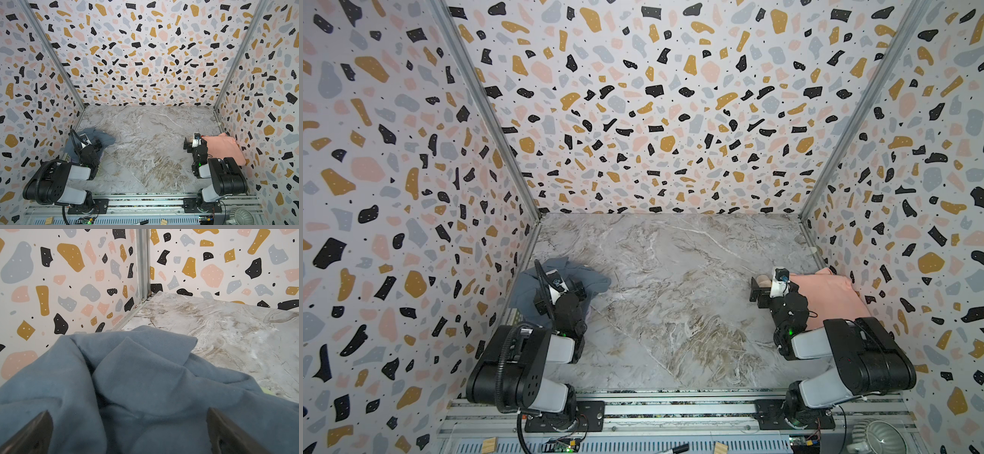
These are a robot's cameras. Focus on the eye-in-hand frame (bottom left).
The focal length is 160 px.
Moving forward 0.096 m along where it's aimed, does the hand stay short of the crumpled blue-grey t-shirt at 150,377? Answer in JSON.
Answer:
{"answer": false}
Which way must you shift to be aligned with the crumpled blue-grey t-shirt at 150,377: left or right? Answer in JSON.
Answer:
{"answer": "right"}
